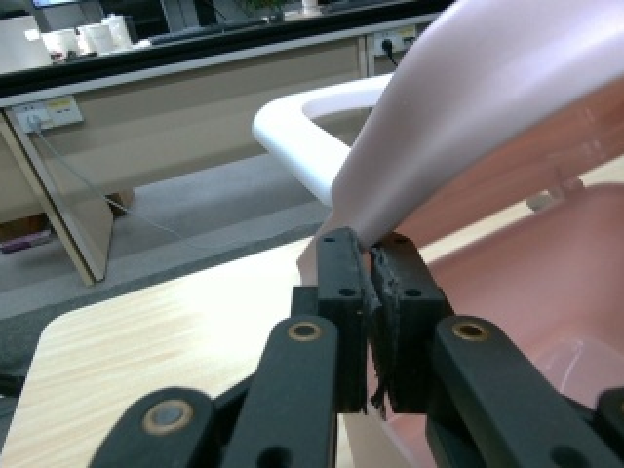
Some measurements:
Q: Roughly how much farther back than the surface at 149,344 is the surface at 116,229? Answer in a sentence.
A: The depth gap between the surface at 149,344 and the farther surface at 116,229 is 158.0 cm.
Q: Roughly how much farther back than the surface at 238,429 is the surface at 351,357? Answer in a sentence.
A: The depth gap between the surface at 238,429 and the farther surface at 351,357 is 2.9 cm.
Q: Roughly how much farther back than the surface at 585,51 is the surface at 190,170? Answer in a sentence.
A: The depth gap between the surface at 585,51 and the farther surface at 190,170 is 148.9 cm.
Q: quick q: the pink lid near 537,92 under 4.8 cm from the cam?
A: Nope.
